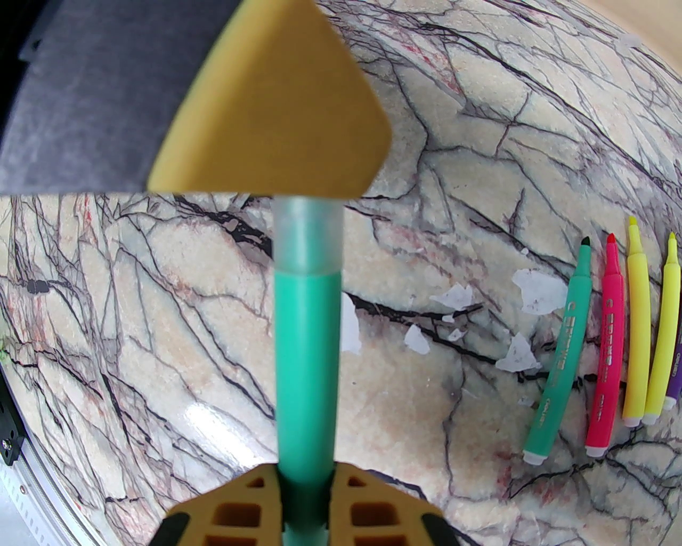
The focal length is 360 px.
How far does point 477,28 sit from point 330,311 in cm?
29.0

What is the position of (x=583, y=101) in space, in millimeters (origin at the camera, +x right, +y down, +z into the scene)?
(206, -131, 174)

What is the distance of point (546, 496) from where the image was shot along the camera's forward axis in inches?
4.98

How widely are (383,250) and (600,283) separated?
13.3 centimetres

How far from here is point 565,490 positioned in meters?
0.12

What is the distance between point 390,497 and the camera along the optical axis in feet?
0.21

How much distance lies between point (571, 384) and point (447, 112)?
6.98 inches

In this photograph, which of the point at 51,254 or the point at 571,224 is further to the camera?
the point at 51,254

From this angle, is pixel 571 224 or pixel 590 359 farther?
pixel 571 224

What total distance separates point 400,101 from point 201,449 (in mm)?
251

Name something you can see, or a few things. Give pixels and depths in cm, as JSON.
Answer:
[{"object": "tenth pen", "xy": [305, 346], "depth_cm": 7.3}]

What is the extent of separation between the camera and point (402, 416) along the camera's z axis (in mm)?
163

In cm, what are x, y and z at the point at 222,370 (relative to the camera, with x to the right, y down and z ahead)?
(-4.8, 5.3, 19.4)

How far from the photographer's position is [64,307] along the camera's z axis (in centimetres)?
24.6

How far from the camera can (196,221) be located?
22.6 centimetres

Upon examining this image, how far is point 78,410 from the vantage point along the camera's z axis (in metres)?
0.22

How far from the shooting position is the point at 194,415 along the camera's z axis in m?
0.19

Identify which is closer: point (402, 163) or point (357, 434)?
point (357, 434)
